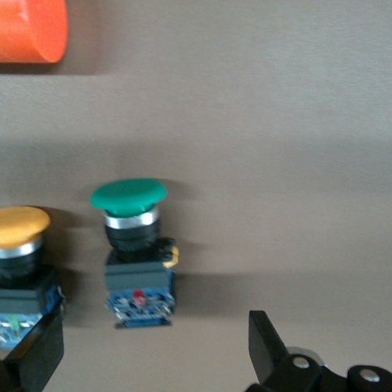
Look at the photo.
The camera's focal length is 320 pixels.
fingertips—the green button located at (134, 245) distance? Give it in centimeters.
~4.1cm
